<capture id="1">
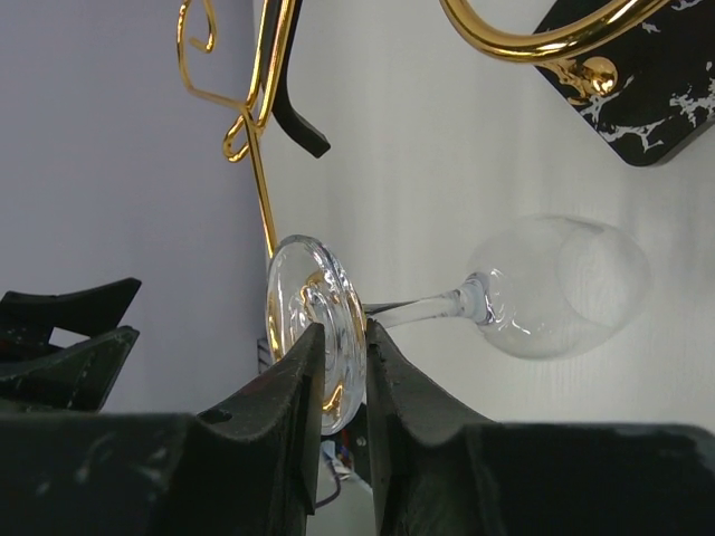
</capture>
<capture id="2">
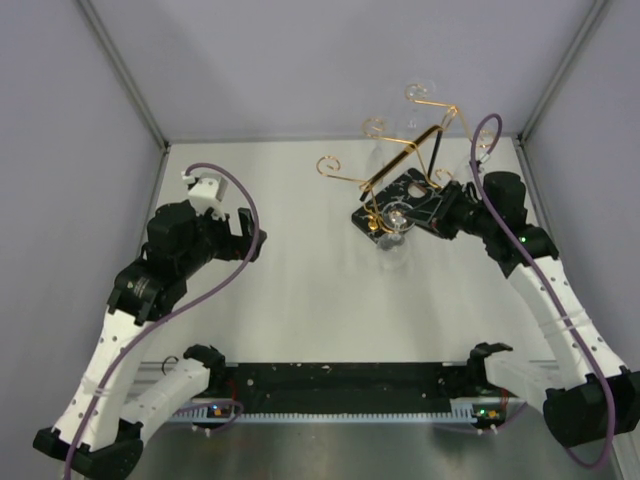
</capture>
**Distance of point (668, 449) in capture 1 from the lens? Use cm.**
~3.3 centimeters.

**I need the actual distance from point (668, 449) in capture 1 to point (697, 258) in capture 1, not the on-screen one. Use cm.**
~31.3 centimeters.

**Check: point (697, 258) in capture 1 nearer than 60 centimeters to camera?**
Yes.

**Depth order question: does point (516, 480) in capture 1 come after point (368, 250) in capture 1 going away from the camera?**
No.

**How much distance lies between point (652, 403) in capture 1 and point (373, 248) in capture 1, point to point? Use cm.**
~34.1 centimeters.

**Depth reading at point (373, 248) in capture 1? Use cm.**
~56.4 centimeters.

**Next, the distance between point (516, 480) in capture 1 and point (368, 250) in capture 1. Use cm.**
~54.4 centimeters.

